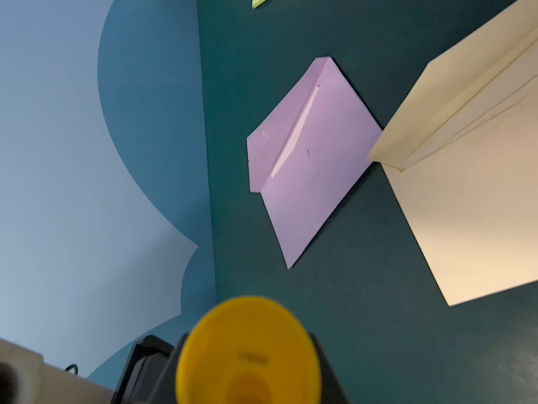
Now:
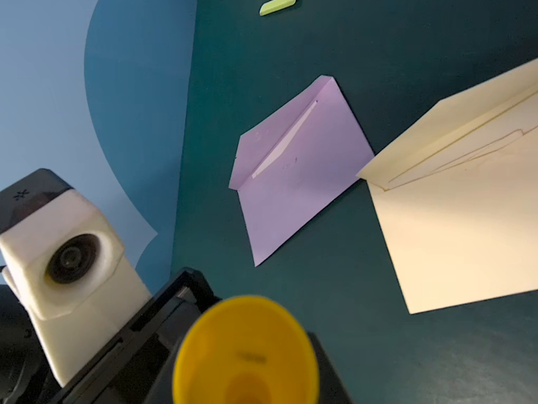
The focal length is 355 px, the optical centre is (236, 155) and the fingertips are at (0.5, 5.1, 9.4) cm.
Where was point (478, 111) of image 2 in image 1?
[487, 61]
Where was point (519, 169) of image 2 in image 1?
out of view
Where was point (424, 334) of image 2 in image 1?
[468, 327]
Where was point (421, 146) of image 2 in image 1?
[432, 113]
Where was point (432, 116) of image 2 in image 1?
[431, 78]
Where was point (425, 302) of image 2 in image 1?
[464, 291]
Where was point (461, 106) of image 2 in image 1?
[462, 60]
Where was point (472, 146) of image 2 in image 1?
[488, 103]
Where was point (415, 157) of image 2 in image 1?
[427, 127]
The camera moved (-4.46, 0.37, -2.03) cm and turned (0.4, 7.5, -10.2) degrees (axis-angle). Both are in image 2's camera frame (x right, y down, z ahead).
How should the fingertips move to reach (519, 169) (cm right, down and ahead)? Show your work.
Match in image 1: out of view, so can't triangulate
Depth by eye ≈ 23.8 cm
Right of the camera = (x − centre x) × depth ÷ focal length = (519 − 236) × 23.8 ÷ 355 = 19.0 cm
Down from the camera = (y − centre y) × depth ÷ focal length = (169 − 155) × 23.8 ÷ 355 = 0.9 cm
Offset = (right, down, depth) − fingertips = (19.0, 0.9, 23.8) − (0.5, 5.1, 9.4) = (18.5, -4.2, 14.4) cm
If I closed now, would that point be between the fingertips? no
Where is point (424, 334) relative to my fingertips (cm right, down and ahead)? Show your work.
Match in image 1: (468, 327)
Lens distortion: small
With the camera's turn undone = (468, 327) rotated by (-0.4, -7.5, 10.2) degrees = (376, 351)
Parallax in x = 376 − 424 = -48 px
Pixels from centre = 376 − 236 = 140 px
Depth = (focal length × move right − pixels from centre × move ahead) ÷ parallax = (355 × (-4.46) − 140 × (-2.03)) ÷ (-48) = (-1583.3 − (-284.2)) ÷ (-48) = -1299.1 ÷ (-48) = 27.1 cm
Right of the camera ≈ 14.4 cm
Down from the camera ≈ 12.8 cm
Offset = (right, down, depth) − fingertips = (14.4, 12.8, 27.1) − (0.5, 5.1, 9.4) = (13.9, 7.7, 17.7) cm
If I closed now, would that point be between the fingertips? no
